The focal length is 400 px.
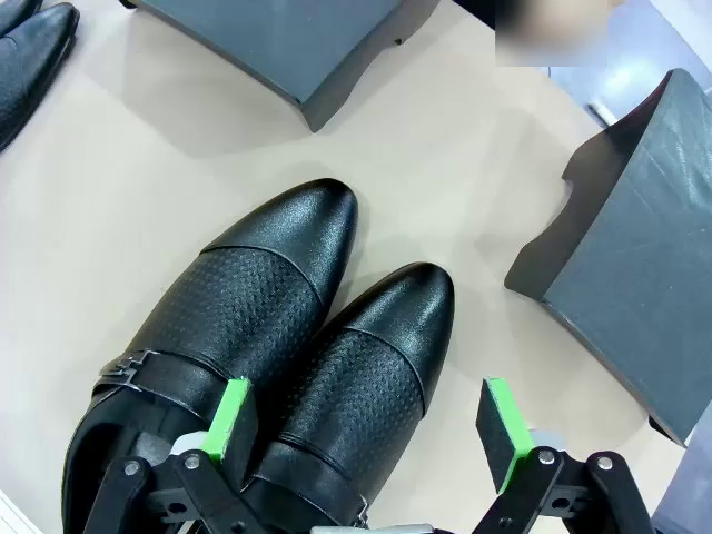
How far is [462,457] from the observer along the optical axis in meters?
0.256

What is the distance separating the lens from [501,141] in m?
0.295

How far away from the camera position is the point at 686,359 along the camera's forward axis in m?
0.217

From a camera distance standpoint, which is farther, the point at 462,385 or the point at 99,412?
the point at 462,385

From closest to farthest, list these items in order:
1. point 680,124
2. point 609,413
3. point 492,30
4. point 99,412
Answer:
point 99,412 < point 680,124 < point 609,413 < point 492,30

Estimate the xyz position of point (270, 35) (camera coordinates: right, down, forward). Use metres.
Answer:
(-0.051, -0.141, 0.205)

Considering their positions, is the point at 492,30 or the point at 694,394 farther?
the point at 492,30

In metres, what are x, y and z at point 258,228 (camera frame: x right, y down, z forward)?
(-0.055, -0.026, 0.218)

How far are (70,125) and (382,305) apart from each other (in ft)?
0.900

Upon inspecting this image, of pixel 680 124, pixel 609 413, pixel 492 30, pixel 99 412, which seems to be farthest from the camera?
pixel 492 30

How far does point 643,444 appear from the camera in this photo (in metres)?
0.280

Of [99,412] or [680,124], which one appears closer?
[99,412]

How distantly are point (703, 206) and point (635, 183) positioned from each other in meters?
0.071

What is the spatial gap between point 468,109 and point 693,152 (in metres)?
0.182

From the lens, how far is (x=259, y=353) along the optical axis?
0.184 metres

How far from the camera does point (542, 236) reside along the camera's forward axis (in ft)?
0.898

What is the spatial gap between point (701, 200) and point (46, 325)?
0.476 metres

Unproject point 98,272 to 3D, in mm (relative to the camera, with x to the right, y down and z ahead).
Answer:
(-176, -2, 235)

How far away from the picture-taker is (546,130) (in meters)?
0.305

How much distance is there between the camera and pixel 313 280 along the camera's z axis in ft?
0.699

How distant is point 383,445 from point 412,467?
7.7 cm

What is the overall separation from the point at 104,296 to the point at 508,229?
0.291 m

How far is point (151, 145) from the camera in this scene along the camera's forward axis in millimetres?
253
